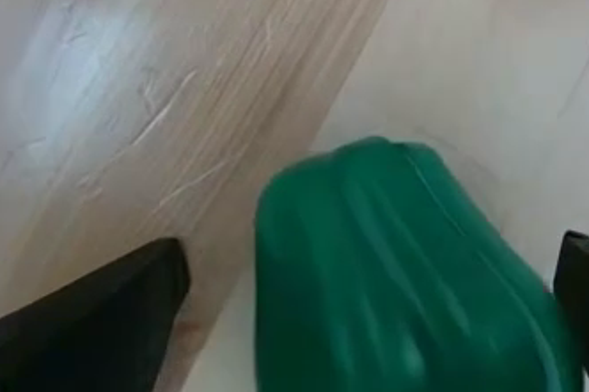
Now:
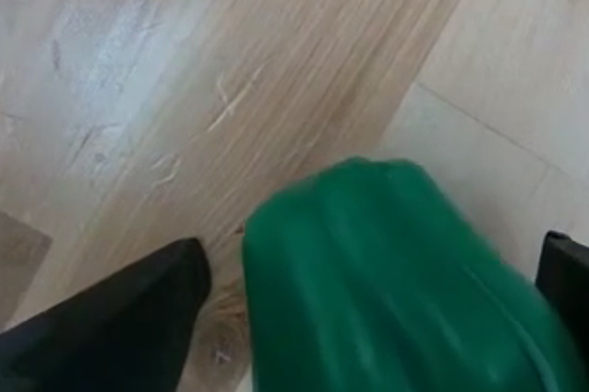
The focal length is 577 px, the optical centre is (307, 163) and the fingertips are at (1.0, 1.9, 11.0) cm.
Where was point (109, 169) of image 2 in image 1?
[35, 185]
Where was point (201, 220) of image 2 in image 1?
[131, 235]
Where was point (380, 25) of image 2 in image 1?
[307, 33]
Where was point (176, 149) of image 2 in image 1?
[104, 163]
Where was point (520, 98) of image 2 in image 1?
[448, 102]
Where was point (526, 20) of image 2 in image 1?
[451, 25]
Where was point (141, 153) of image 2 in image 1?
[68, 168]
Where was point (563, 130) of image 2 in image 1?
[491, 132]
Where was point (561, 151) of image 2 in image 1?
[491, 153]
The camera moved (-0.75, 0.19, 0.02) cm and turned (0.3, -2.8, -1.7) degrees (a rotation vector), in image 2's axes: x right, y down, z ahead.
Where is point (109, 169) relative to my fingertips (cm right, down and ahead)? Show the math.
Same point in image 1: (35, 185)
Lens distortion: small
With the camera's turn undone = (35, 185) rotated by (-0.3, 2.8, 1.7) degrees = (68, 180)
Disparity in x = 68 − 109 = -41 px
Pixels from centre = 68 − 307 = -239 px
Depth = (focal length × move right − pixels from centre × move ahead) / disparity = (577 × (-0.75) − (-239) × 0.02) / (-41) = (-432.75 − (-4.78)) / (-41) = -427.97 / (-41) = 10.4 cm
Right of the camera = (x − centre x) × depth / focal length = (109 − 307) × 10.4 / 577 = -3.6 cm
Down from the camera = (y − centre y) × depth / focal length = (169 − 163) × 10.4 / 577 = 0.1 cm
Offset = (right, down, depth) − fingertips = (-3.6, 0.1, 10.4) − (1.0, 1.9, 11.0) = (-4.6, -1.8, -0.6) cm
Between the fingers? no
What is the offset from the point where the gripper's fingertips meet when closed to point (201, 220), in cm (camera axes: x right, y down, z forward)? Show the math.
Same point in image 1: (131, 235)
Lens distortion: small
With the camera's turn undone = (131, 235) rotated by (-0.3, 2.8, 1.7) degrees = (159, 232)
Disparity in x = 159 − 201 = -42 px
Pixels from centre = 159 − 307 = -148 px
Depth = (focal length × move right − pixels from centre × move ahead) / disparity = (577 × (-0.75) − (-148) × 0.02) / (-42) = (-432.75 − (-2.96)) / (-42) = -429.79 / (-42) = 10.2 cm
Right of the camera = (x − centre x) × depth / focal length = (201 − 307) × 10.2 / 577 = -1.9 cm
Down from the camera = (y − centre y) × depth / focal length = (220 − 163) × 10.2 / 577 = 1.0 cm
Offset = (right, down, depth) − fingertips = (-1.9, 1.0, 10.2) − (1.0, 1.9, 11.0) = (-2.9, -0.9, -0.8) cm
Between the fingers? maybe
